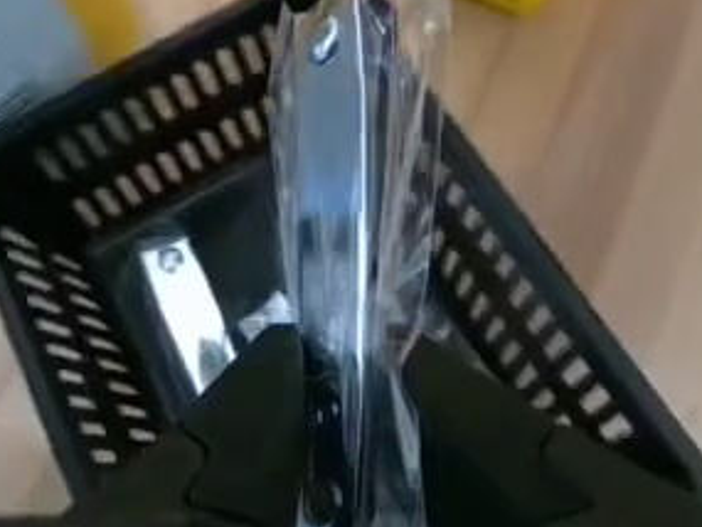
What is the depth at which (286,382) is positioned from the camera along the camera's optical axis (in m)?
0.09

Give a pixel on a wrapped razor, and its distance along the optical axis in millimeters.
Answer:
[355, 247], 107 millimeters

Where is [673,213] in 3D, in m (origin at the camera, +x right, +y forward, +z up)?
(0.089, 0.230, 0.014)

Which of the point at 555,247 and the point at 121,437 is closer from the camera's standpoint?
the point at 121,437

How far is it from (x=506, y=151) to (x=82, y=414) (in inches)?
5.54

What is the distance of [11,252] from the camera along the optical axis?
18.8 centimetres

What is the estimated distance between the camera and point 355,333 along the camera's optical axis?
0.10 m

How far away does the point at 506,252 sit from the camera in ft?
0.60

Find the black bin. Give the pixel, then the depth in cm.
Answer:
[92,222], 22.7 cm

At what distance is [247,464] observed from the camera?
6.8 centimetres

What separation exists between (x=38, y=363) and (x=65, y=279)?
0.05 meters

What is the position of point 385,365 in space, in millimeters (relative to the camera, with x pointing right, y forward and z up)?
(4, 98, -12)

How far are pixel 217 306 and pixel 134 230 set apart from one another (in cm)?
4.0

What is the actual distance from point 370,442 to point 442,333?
4.65 inches

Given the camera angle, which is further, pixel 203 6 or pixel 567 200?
pixel 203 6

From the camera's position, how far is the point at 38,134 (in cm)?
19.4

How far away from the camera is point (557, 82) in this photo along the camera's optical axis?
0.25 metres

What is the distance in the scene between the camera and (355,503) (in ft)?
0.33

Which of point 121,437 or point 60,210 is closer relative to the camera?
point 121,437
